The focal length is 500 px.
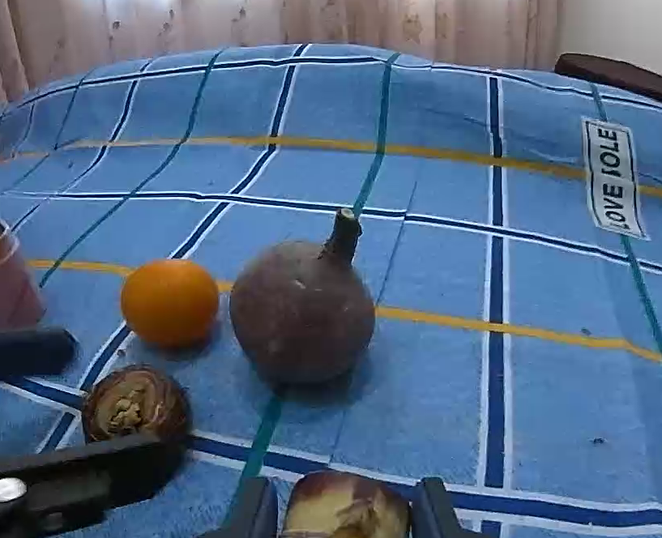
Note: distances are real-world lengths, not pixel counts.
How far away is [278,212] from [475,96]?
15.9cm

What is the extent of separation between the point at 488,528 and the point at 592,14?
251.7 cm

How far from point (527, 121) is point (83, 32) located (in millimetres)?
1019

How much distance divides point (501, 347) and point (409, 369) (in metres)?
0.037

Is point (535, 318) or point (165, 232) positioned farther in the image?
point (165, 232)

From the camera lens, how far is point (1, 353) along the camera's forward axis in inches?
5.52

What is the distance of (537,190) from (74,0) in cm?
106.3

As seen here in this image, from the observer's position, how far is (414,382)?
0.169m

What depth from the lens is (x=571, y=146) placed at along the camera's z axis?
293 millimetres

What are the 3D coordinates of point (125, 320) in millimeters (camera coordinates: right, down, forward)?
(-83, 18, 189)

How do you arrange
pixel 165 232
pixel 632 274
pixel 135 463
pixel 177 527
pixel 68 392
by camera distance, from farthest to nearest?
pixel 165 232, pixel 632 274, pixel 68 392, pixel 177 527, pixel 135 463

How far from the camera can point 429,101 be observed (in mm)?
326

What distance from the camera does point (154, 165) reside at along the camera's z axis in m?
0.350

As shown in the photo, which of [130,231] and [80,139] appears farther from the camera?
[80,139]

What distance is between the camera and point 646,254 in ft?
0.780

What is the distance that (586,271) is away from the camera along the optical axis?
221 mm

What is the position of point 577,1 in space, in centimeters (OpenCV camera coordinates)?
(113.5, -134.4, 192.7)

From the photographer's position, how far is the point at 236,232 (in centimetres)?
26.0

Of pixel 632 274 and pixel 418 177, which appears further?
pixel 418 177

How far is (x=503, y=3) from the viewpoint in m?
1.755

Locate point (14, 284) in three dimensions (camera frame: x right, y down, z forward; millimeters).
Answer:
(-147, 1, 199)

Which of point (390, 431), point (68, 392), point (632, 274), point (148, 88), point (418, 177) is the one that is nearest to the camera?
point (390, 431)

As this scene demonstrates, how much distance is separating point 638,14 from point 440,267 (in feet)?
7.705
